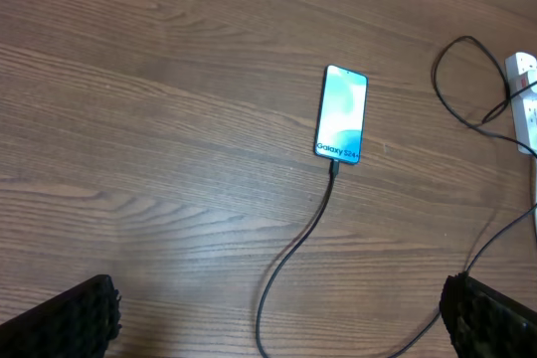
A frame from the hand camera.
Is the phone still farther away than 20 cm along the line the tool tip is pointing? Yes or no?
yes
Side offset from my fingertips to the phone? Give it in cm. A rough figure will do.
10 cm right
